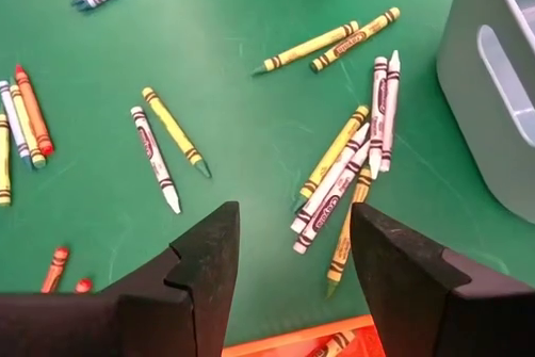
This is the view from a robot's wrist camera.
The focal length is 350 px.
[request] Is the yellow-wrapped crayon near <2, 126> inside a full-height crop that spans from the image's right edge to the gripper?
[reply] No.
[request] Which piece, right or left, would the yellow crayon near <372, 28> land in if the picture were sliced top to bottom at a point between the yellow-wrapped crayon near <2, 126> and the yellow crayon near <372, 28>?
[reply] Right.
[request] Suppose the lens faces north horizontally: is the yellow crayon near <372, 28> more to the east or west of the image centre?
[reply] East.
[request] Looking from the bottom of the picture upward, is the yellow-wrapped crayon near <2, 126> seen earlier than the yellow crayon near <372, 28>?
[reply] Yes.
